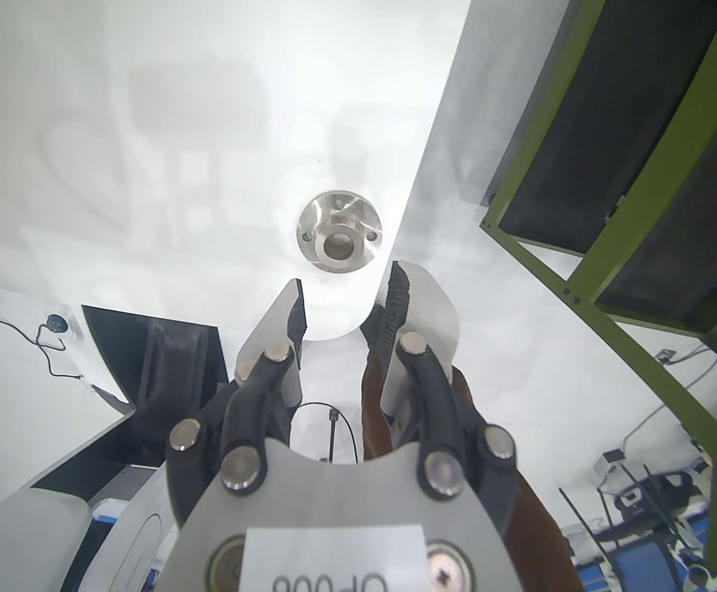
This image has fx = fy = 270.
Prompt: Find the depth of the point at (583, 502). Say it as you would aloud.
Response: two hundred four centimetres

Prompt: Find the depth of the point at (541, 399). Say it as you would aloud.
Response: one hundred twenty-nine centimetres

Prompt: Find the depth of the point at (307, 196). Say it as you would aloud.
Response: seventeen centimetres

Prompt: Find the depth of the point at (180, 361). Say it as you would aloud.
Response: sixty-five centimetres

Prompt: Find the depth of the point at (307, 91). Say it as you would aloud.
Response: fourteen centimetres

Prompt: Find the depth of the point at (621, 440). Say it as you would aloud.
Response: one hundred sixty centimetres

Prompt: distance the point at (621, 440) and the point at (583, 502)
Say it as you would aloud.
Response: ninety-five centimetres

